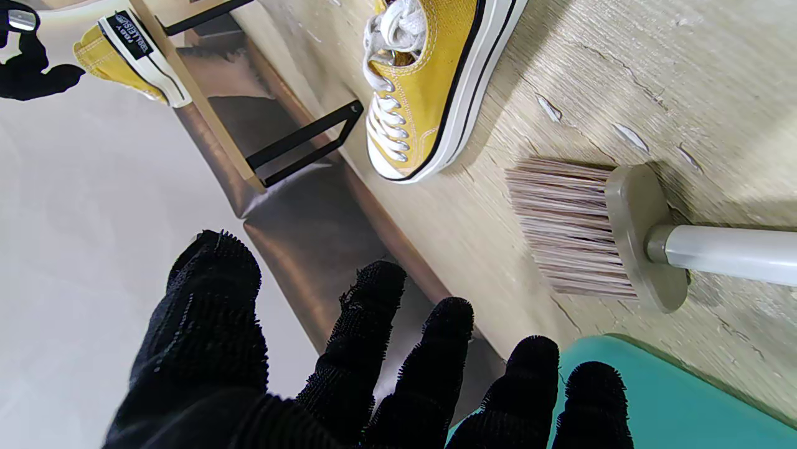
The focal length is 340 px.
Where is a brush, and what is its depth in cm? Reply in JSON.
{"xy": [598, 237], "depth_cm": 16.9}
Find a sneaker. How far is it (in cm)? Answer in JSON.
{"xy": [423, 93], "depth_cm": 18.7}
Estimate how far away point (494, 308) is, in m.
0.388
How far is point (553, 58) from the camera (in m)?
0.159
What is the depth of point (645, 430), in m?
0.170
